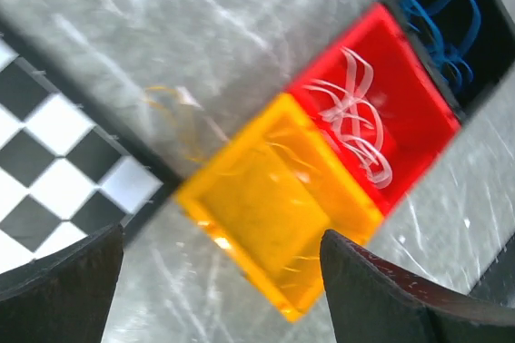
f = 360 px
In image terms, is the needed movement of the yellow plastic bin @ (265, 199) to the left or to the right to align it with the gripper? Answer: left
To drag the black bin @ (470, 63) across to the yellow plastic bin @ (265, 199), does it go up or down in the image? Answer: down
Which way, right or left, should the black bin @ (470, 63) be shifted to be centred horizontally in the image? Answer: left
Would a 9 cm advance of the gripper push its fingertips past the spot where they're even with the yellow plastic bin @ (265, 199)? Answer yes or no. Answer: no
